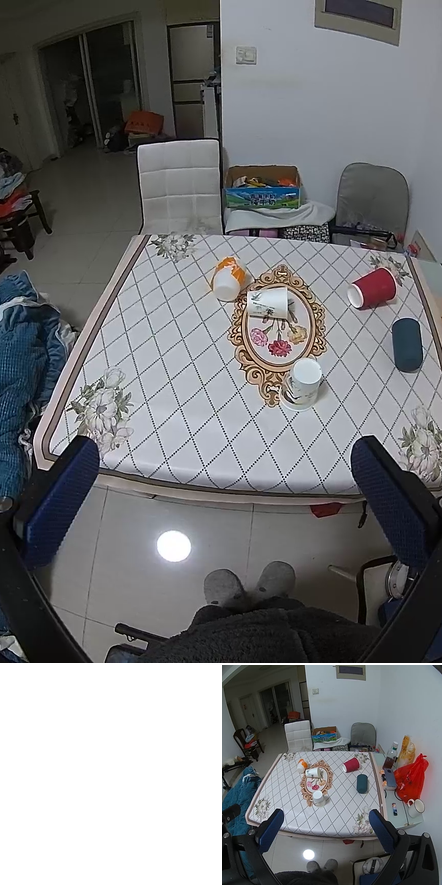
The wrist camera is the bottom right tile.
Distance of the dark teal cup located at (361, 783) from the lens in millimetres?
About 594 millimetres.
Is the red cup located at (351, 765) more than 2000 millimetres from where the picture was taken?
No.
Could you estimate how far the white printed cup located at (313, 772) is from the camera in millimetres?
About 665 millimetres.
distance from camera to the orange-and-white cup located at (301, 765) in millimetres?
About 708 millimetres.
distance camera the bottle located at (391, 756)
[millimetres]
About 658 millimetres.
